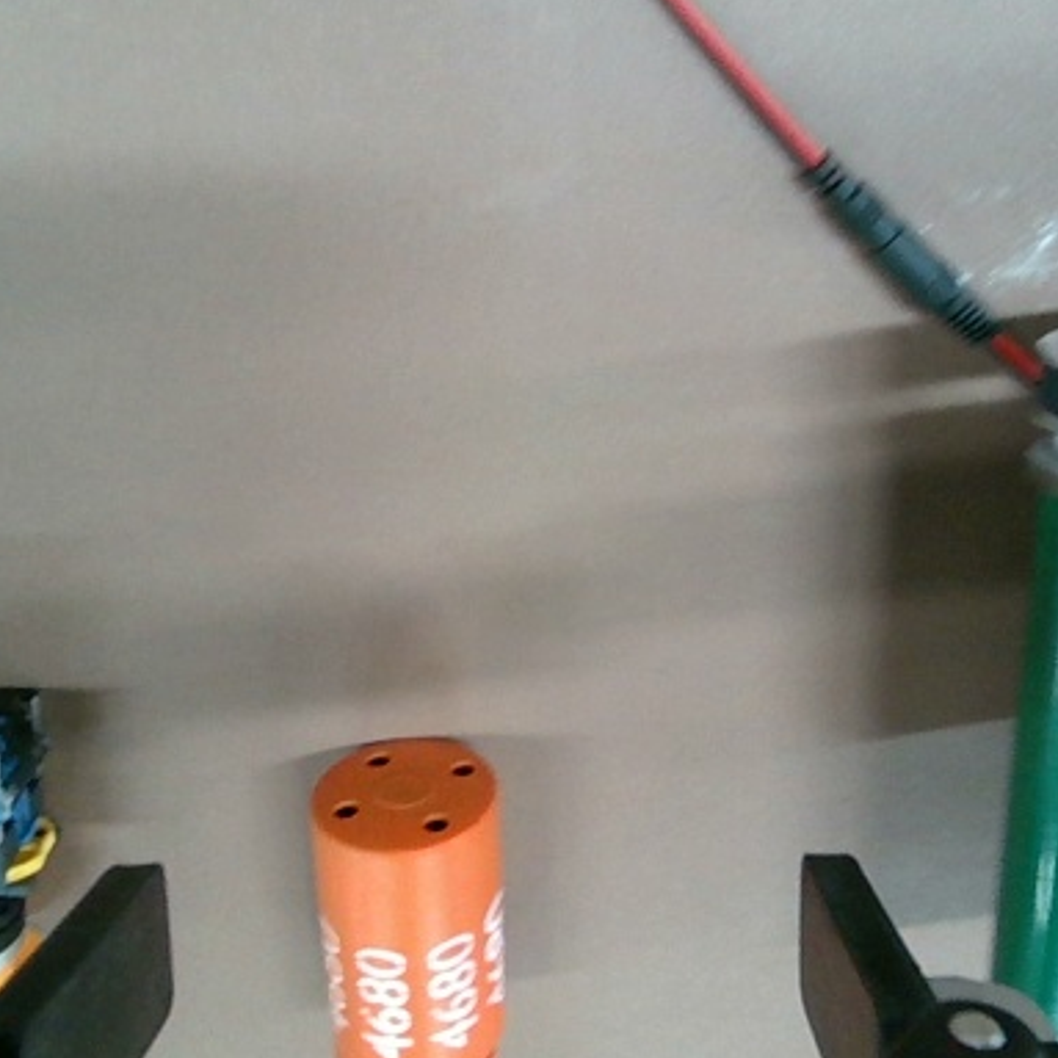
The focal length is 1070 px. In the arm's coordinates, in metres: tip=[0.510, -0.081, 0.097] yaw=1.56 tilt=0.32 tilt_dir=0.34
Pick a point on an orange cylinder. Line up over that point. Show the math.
Orange cylinder: pixel (404, 813)
Going straight down, the gripper lands at: (464, 571)
Error right in the image ≈ -0.018 m
Error up in the image ≈ -0.047 m
Image right, in the arm's axes = (cos(yaw), sin(yaw)) = (cos(1.56), sin(1.56)) = (0.011, 1.000)
Image up, in the arm's axes = (-sin(yaw), cos(yaw)) = (-1.000, 0.011)
Move = error right · image right + error up · image up = -0.018 · (0.011, 1.000) + (-0.047) · (-1.000, 0.011) = (0.047, -0.019) m
New position = tip + move = (0.510, -0.081) + (0.047, -0.019) = (0.557, -0.100) m
Distance to move = √(0.047² + (-0.019)²) = 0.051 m
Lined up before moving (within 0.02 m)? 0.051 ≥ 0.02, so no
